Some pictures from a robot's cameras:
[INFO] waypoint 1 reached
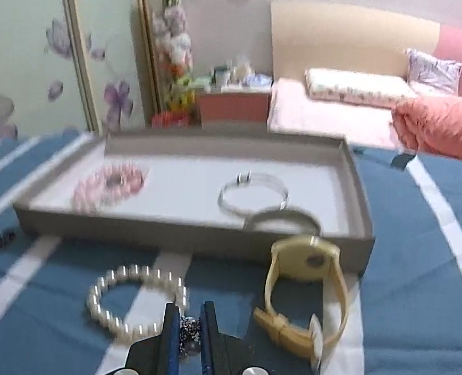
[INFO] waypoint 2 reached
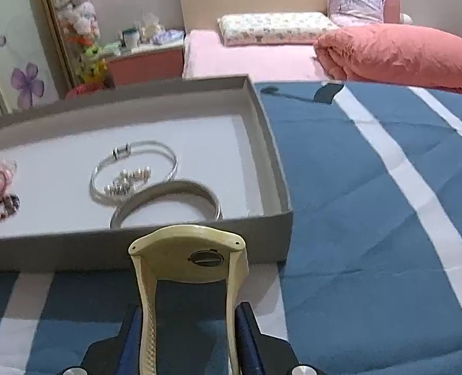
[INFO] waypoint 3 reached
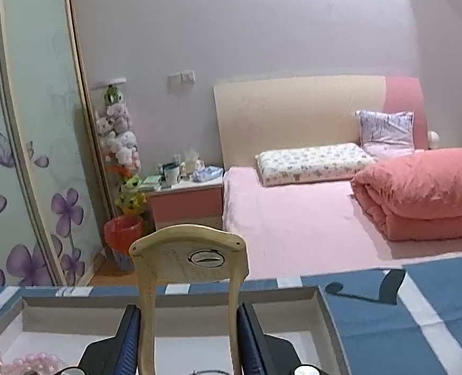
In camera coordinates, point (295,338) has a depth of 26.4 cm.
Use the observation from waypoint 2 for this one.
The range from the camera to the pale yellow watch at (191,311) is 15.1 cm.
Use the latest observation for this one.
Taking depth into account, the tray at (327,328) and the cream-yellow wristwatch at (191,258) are 17.7 cm apart.
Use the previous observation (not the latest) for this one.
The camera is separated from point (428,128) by 29.4 cm.
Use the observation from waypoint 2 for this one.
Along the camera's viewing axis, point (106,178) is 24.4 cm out.
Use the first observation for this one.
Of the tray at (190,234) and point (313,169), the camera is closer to the tray at (190,234).
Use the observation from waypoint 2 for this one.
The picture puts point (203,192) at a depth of 20.7 cm.
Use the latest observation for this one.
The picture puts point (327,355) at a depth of 22.8 cm.
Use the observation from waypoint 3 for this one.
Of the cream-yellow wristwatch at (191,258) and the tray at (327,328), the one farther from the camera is the tray.
